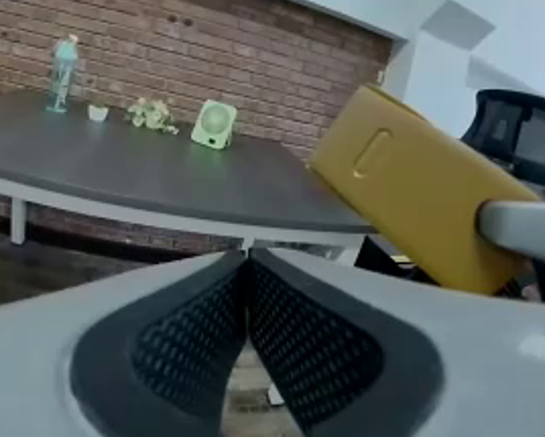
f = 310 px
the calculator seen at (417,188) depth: 195 mm
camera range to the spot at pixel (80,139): 747 mm
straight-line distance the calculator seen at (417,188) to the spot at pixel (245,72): 1287 mm
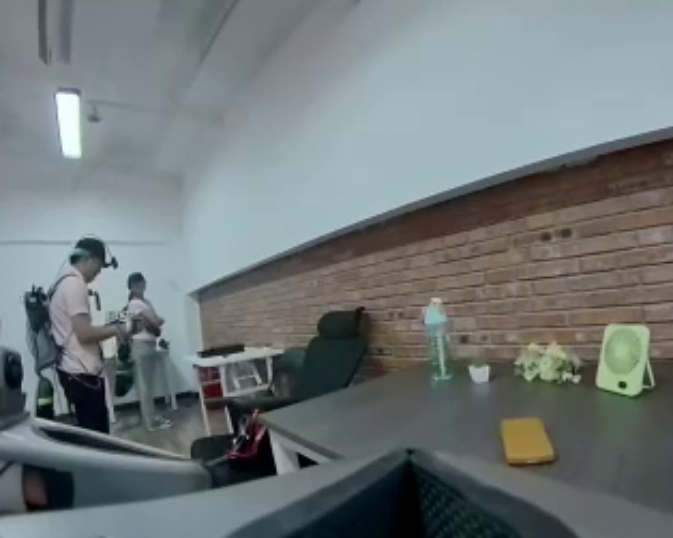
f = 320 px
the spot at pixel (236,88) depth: 3007 mm
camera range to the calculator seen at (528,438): 440 mm
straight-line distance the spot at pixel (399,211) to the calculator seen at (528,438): 1133 mm
